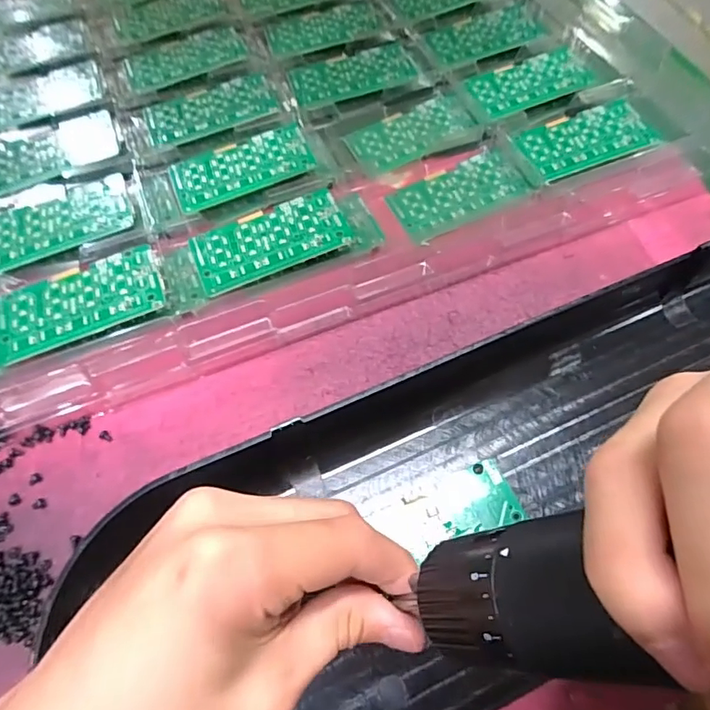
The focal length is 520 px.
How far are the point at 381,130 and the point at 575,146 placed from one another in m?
0.14

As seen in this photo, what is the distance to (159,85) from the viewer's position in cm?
40.1

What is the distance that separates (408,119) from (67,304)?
272mm

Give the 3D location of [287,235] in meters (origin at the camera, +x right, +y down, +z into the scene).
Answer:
(-0.042, -0.074, 0.320)

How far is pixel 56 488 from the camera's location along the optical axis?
10.63 inches

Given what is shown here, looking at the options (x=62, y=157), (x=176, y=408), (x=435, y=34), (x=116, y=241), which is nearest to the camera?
(x=176, y=408)

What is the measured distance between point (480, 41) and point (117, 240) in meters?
0.32

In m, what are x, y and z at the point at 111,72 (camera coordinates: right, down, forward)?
(-0.193, -0.224, 0.412)

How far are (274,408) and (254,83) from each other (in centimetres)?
25.9

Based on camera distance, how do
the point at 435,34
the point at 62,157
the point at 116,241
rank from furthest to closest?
the point at 435,34
the point at 62,157
the point at 116,241

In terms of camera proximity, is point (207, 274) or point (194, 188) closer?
point (207, 274)

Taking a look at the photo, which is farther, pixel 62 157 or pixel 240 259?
pixel 62 157

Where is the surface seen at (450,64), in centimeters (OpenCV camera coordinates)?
(7.6, -22.8, 40.8)

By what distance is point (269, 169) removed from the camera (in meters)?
0.35

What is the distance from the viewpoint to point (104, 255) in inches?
12.40

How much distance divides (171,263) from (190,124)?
0.422 ft

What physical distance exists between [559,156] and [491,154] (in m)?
0.04

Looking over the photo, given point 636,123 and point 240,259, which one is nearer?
point 240,259

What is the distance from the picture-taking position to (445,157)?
37.4 cm

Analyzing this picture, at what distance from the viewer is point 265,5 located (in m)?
0.45

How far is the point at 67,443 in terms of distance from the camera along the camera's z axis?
0.28 metres

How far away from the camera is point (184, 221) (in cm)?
33.4

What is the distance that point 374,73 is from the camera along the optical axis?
1.316ft
